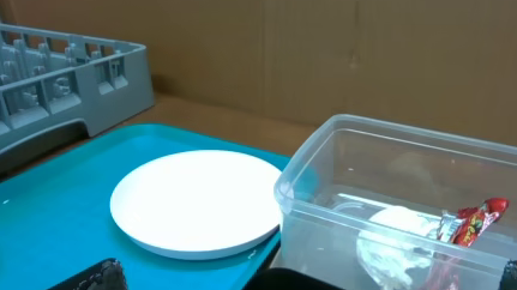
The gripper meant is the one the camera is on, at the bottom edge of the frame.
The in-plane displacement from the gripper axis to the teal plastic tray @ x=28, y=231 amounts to 27.3 centimeters left and 16.4 centimeters down.
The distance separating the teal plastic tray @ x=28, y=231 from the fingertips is 39.0 centimeters.
